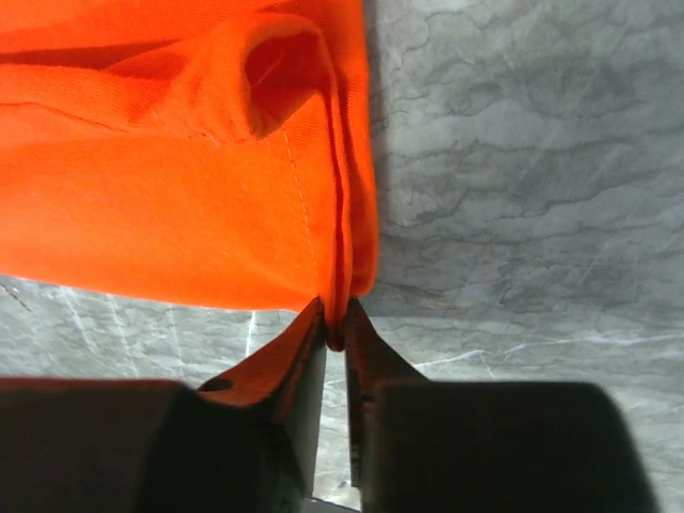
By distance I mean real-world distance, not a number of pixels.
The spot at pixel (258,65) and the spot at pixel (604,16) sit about 63 mm from each other.
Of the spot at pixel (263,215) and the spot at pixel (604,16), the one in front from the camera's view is the spot at pixel (604,16).
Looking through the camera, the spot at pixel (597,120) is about 83 mm away.
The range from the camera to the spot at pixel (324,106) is 93 mm.
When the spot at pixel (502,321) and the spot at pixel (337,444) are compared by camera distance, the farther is the spot at pixel (337,444).
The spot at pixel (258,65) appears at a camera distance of 83 mm.
